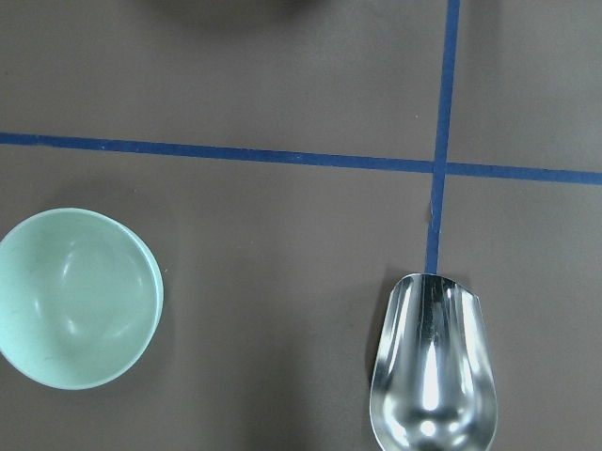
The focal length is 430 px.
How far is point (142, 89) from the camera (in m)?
0.372
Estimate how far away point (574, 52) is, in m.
0.354
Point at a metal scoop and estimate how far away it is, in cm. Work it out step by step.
Location: (434, 403)
Edge pixels: (376, 362), (489, 362)
Apparent size = 489 - 376 = 113 px
Physical size ≈ 8.9 cm
Depth = focal length × physical size / apparent size = 430 × 8.9 / 113 = 33.9 cm
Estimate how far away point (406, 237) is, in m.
0.362
